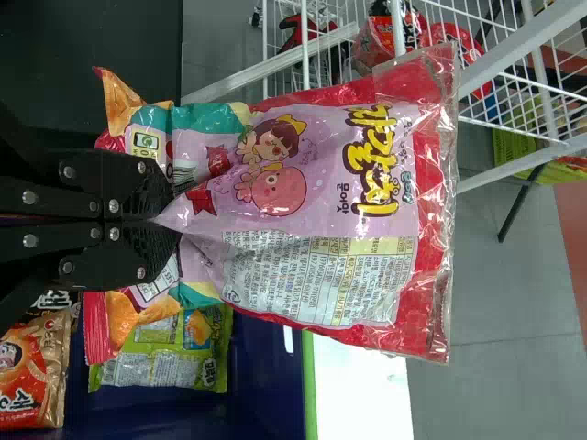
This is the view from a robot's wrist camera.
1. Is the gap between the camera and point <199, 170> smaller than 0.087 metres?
no
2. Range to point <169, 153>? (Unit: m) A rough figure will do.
0.18 metres
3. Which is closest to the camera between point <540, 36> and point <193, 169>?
point <193, 169>
